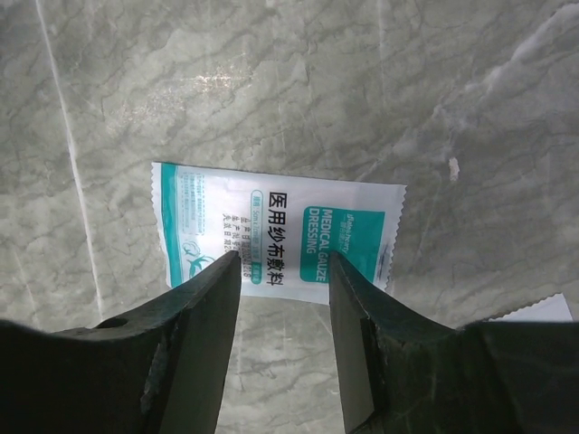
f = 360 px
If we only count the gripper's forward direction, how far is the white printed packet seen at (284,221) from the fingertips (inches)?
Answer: 0.4 inches.
